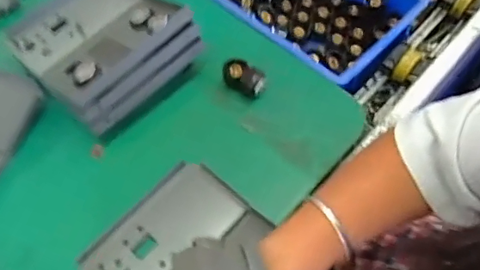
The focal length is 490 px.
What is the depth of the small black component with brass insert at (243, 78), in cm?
55.3
